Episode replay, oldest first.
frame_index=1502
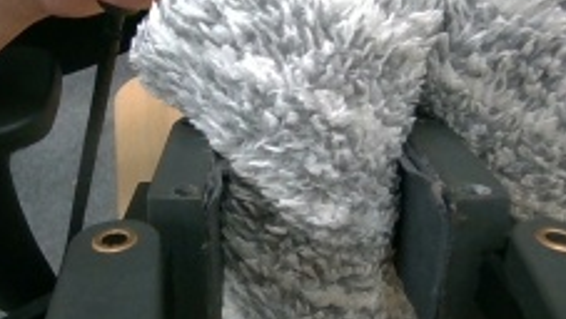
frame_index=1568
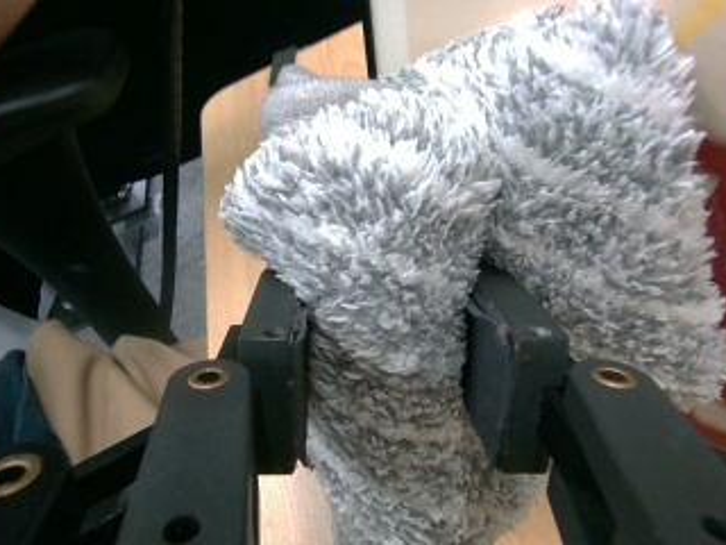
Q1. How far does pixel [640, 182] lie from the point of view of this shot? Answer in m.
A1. About 0.084 metres

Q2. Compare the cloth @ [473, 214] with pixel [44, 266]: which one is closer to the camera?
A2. The cloth @ [473, 214]

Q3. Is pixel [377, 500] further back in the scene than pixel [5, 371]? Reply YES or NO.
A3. NO

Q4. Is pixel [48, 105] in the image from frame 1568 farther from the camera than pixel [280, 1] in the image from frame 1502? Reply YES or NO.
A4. YES

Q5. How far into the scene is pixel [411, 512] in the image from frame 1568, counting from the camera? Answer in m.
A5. About 0.094 metres

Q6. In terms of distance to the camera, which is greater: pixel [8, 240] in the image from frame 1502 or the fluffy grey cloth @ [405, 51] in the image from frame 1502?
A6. Pixel [8, 240] in the image from frame 1502

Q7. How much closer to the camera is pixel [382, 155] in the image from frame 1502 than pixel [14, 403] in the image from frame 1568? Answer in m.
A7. 0.165 metres

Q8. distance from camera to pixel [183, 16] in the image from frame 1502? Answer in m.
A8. About 0.082 metres

